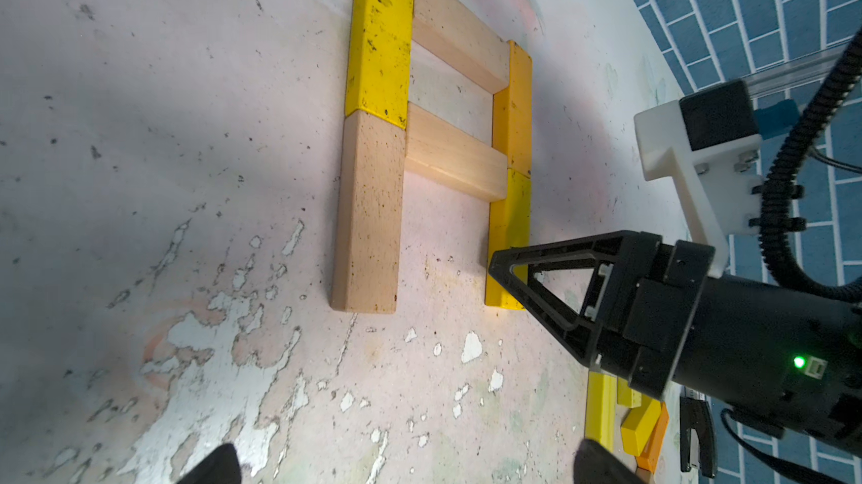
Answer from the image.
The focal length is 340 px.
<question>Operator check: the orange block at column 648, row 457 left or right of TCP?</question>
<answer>Right</answer>
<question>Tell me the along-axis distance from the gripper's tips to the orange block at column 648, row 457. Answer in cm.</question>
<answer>18.7 cm</answer>
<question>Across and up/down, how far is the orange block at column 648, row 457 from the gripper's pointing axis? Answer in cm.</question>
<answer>Right by 27.9 cm / down by 28.4 cm</answer>
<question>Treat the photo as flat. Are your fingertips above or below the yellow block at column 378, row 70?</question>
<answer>Below</answer>
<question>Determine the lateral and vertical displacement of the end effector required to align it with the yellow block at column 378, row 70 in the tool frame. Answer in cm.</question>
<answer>Left by 1.4 cm / up by 8.7 cm</answer>
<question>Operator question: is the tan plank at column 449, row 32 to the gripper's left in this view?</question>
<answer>Nope</answer>
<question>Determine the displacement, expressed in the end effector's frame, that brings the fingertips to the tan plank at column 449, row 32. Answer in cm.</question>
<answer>Right by 2.6 cm / up by 10.6 cm / forward by 17.6 cm</answer>
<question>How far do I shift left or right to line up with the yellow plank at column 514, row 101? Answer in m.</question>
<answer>Right by 0.077 m</answer>
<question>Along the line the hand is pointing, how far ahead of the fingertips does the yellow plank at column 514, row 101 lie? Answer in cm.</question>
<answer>20.2 cm</answer>
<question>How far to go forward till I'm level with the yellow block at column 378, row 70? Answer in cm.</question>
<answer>12.7 cm</answer>
